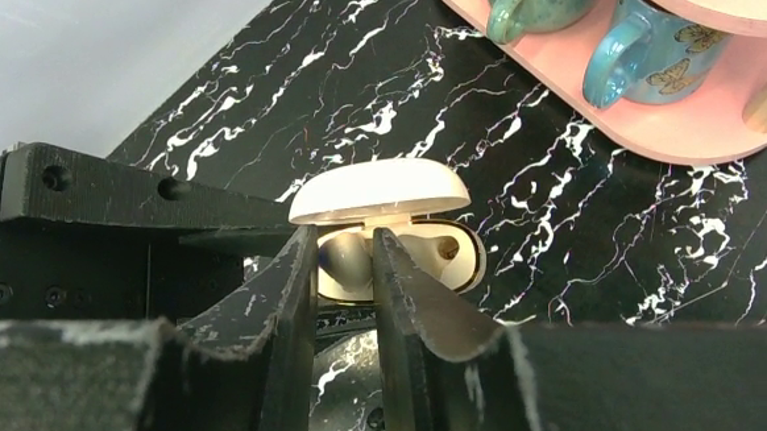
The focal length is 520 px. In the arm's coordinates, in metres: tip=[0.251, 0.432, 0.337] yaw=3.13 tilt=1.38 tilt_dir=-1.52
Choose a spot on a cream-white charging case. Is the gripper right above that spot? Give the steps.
Cream-white charging case: at (381, 193)
Spot straight below the gripper: (347, 242)
Error right in the picture ≈ 0.014 m
Error up in the picture ≈ 0.008 m
Picture right, in the arm's axes = (cos(yaw), sin(yaw)) = (cos(3.13), sin(3.13)) = (-1.000, 0.012)
Picture up, in the arm's axes = (-sin(yaw), cos(yaw)) = (-0.012, -1.000)
Move = error right × picture right + error up × picture up = 0.014 × (-1.000, 0.012) + 0.008 × (-0.012, -1.000) = (-0.014, -0.008) m
Goal = tip + move = (0.251, 0.432) + (-0.014, -0.008) = (0.237, 0.424) m
Distance to move = √((-0.014)² + (-0.008)²) = 0.016 m
Lined up (within 0.02 m)? 0.016 < 0.02, so yes
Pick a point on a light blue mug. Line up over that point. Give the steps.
Light blue mug: at (654, 59)
Spot straight below the gripper: (347, 242)
Error right in the picture ≈ 0.179 m
Error up in the picture ≈ 0.202 m
Picture right, in the arm's axes = (cos(yaw), sin(yaw)) = (cos(3.13), sin(3.13)) = (-1.000, 0.012)
Picture up, in the arm's axes = (-sin(yaw), cos(yaw)) = (-0.012, -1.000)
Move = error right × picture right + error up × picture up = 0.179 × (-1.000, 0.012) + 0.202 × (-0.012, -1.000) = (-0.181, -0.200) m
Goal = tip + move = (0.251, 0.432) + (-0.181, -0.200) = (0.070, 0.232) m
Distance to move = √((-0.181)² + (-0.200)²) = 0.270 m
Lined up to begin with (within 0.02 m)? 0.270 ≥ 0.02, so no
